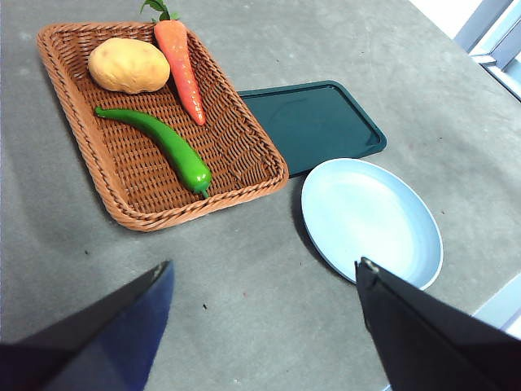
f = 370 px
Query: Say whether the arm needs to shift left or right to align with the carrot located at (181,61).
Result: Left.
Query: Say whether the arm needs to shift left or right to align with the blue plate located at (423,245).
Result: Right.
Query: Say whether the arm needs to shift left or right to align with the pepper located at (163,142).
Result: Left.
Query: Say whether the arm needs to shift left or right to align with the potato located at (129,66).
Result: Left.
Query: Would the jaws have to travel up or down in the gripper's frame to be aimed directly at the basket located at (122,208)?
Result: Down.
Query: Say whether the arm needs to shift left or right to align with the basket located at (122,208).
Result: Left.
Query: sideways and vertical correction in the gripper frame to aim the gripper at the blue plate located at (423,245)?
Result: Right by 203 mm, down by 156 mm.
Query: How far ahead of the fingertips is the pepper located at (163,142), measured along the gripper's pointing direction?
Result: 290 mm.
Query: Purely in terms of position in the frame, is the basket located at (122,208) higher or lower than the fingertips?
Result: Higher.
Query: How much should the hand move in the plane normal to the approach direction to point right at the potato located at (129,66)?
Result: Left by 157 mm, up by 62 mm.
